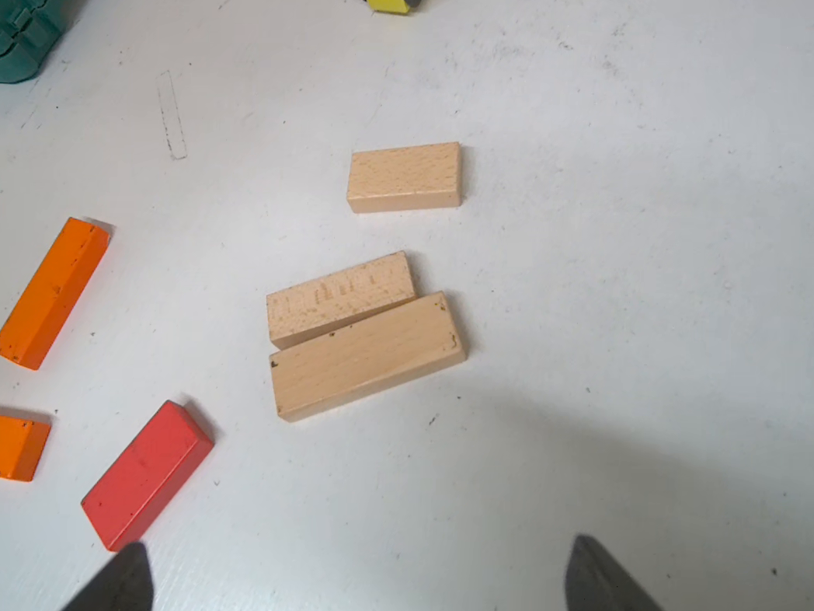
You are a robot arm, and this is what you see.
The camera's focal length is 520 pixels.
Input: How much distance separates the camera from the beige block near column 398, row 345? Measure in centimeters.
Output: The camera is 24.1 centimeters from the beige block near column 398, row 345.
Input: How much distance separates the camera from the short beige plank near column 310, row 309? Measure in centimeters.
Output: The camera is 26.4 centimeters from the short beige plank near column 310, row 309.
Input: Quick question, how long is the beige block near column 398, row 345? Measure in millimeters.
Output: 90 millimeters.
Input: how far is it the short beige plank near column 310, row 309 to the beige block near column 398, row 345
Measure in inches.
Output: Just about 2.0 inches.
